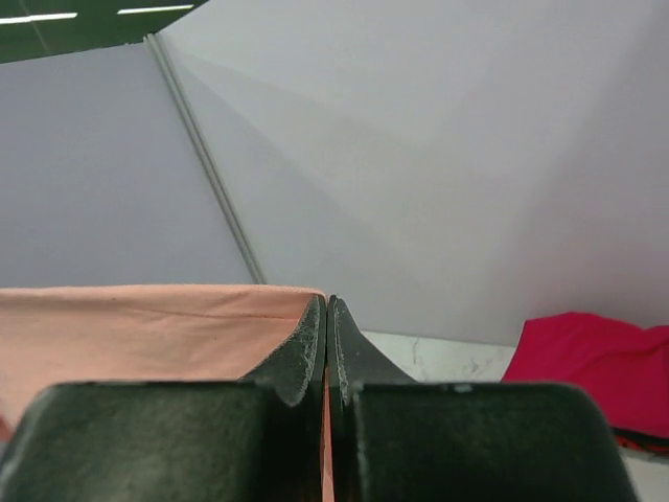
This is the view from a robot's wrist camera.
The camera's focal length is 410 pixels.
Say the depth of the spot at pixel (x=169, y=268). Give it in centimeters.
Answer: 110.1 cm
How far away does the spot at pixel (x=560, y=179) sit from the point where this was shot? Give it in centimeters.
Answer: 71.6 cm
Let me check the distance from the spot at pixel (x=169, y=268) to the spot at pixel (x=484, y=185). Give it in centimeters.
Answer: 81.6 cm
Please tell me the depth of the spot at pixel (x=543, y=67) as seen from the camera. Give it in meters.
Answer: 0.644 m
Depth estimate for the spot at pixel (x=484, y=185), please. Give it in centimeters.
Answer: 79.5 cm
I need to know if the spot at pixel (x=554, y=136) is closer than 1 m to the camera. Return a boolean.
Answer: true
